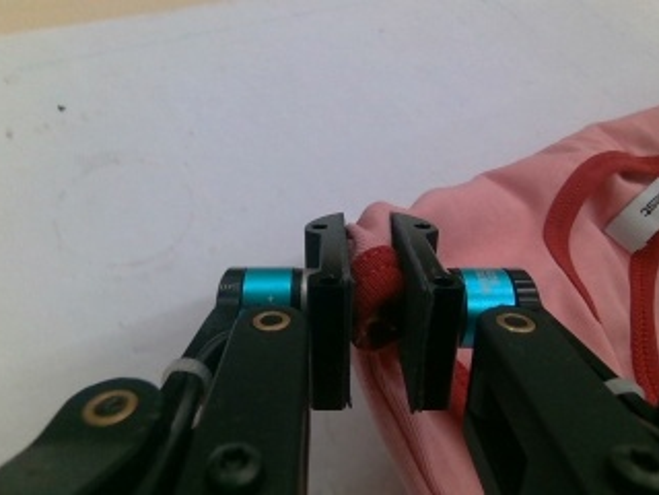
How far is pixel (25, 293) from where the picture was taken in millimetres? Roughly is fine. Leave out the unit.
145
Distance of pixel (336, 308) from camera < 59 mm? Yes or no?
no
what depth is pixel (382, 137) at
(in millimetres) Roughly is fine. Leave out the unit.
216
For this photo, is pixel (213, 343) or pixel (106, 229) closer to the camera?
pixel (213, 343)
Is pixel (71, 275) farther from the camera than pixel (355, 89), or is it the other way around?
pixel (355, 89)
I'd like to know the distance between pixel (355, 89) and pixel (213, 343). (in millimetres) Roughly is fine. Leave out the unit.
187
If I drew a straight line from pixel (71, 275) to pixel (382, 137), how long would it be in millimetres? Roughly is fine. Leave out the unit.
145
